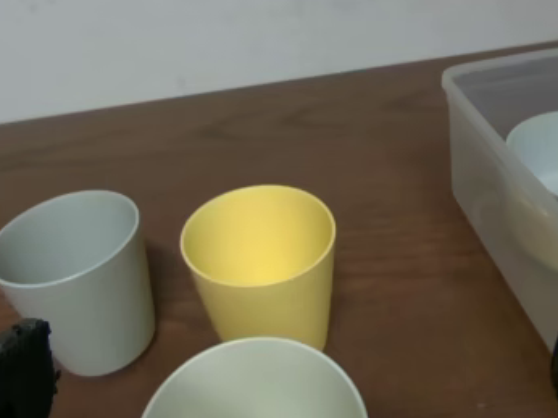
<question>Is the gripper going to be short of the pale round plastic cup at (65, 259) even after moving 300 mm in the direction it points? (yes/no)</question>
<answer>No.</answer>
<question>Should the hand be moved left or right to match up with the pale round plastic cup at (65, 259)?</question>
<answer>left</answer>
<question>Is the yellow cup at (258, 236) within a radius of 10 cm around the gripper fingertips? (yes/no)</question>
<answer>No.</answer>
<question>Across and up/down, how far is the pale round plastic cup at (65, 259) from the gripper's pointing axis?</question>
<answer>Left: 133 mm, then down: 116 mm.</answer>
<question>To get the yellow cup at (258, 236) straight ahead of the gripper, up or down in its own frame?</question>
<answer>Down.</answer>
